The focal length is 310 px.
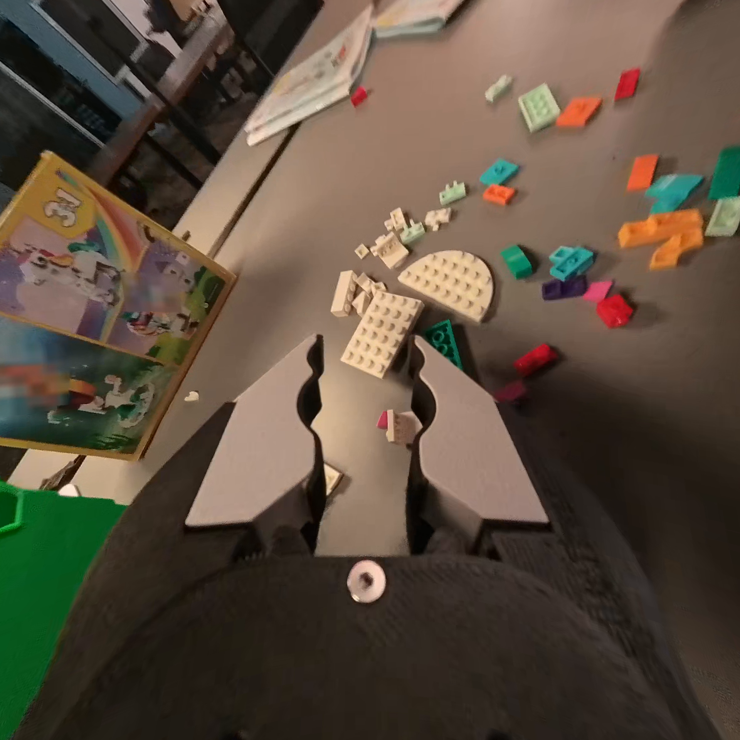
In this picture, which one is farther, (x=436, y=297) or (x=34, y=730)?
(x=436, y=297)

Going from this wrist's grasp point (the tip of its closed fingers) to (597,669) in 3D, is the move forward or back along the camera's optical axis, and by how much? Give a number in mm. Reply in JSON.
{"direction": "back", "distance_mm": 111}

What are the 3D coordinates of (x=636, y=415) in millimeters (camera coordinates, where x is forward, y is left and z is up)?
(117, -100, -17)

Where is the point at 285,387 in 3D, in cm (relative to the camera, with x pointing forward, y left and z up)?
(9.9, 2.7, -0.6)

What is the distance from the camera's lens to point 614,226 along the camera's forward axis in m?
0.15

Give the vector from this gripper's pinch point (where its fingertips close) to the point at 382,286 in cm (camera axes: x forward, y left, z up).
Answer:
(5.3, -0.8, 4.0)

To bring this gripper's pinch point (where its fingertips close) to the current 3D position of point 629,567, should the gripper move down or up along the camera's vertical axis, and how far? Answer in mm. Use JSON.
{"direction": "down", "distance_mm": 51}

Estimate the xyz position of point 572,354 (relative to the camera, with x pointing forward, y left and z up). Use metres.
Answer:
(0.136, -0.088, 0.007)

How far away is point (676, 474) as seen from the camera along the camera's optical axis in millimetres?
106

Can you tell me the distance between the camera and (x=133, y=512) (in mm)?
64

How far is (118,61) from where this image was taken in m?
1.37

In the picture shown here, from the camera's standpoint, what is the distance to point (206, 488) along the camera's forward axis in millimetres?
69

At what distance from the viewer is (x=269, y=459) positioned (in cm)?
7.5

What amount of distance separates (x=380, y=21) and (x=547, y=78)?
0.27 m

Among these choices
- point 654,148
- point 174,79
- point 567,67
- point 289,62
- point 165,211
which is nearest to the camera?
point 654,148

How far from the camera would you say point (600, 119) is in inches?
6.70

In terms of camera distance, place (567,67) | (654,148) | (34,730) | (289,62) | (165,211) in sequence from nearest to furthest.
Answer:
(34,730), (654,148), (567,67), (289,62), (165,211)

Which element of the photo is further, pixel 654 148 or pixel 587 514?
pixel 654 148

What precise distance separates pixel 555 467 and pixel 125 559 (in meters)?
0.09

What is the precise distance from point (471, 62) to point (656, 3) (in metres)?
0.11

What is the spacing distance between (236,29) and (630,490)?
88.32 inches

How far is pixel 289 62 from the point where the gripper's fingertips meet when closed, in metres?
0.58

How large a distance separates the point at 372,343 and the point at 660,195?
14.7 cm

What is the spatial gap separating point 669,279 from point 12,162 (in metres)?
3.35

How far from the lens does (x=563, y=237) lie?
6.16 inches

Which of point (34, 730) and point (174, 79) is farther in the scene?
point (174, 79)

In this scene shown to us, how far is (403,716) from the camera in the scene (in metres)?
0.04
